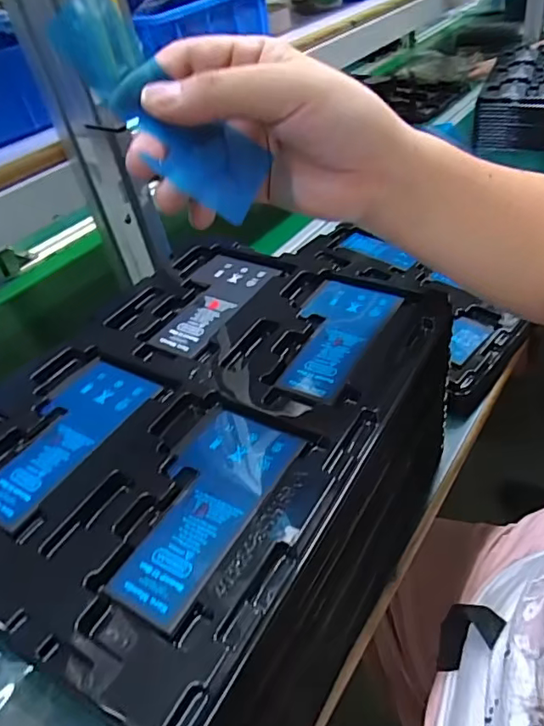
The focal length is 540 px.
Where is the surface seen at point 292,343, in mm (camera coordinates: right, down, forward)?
(13, -13, 331)

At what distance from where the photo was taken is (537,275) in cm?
31.3

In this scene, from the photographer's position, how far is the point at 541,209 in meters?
0.30

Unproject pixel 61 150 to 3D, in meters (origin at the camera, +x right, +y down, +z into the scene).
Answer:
(-0.171, -0.175, 0.453)

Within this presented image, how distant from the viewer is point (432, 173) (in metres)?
0.25

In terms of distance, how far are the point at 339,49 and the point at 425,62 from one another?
71.4 centimetres

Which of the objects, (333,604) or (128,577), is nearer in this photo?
(128,577)

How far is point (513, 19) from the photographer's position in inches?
54.72

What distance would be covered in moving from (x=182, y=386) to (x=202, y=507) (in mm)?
77

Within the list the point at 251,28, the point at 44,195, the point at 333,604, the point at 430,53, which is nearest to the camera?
the point at 333,604

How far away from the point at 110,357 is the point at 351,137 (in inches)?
8.00

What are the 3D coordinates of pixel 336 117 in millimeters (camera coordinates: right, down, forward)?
(28, -105, 221)

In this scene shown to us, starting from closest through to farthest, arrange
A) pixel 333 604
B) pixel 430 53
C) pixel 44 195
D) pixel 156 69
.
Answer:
1. pixel 156 69
2. pixel 333 604
3. pixel 44 195
4. pixel 430 53

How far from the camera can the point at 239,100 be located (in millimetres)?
221

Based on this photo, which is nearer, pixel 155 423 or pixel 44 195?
pixel 155 423

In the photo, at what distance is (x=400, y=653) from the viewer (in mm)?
579

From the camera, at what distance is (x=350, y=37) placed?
0.69m

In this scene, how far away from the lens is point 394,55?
1.20 meters

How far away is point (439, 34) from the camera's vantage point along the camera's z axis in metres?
1.34

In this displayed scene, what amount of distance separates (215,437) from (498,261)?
0.19 metres

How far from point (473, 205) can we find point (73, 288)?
1.905ft

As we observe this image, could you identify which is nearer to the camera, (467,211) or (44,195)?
(467,211)

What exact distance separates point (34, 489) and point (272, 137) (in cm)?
20.6
